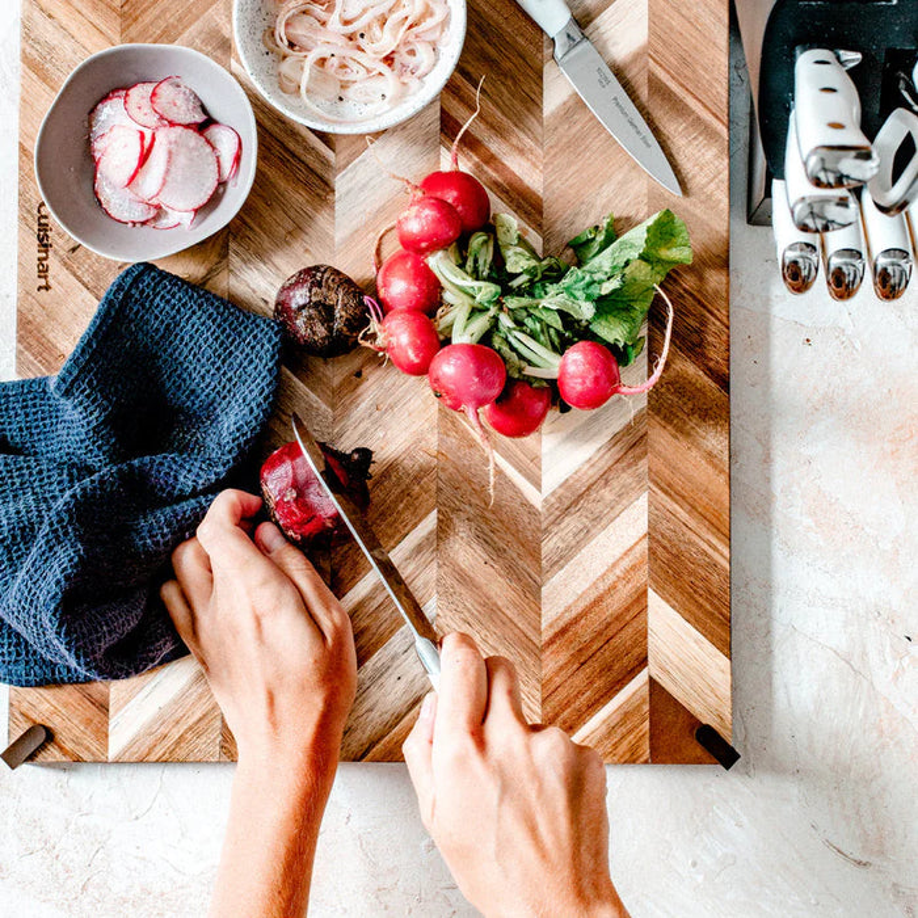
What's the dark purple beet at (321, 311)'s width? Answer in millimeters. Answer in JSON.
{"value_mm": 49}
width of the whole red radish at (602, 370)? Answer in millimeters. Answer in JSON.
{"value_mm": 29}
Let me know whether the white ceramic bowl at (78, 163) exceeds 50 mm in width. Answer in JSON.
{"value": true}
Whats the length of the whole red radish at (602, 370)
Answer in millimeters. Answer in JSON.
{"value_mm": 61}
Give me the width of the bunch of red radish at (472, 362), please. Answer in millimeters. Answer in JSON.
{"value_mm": 134}
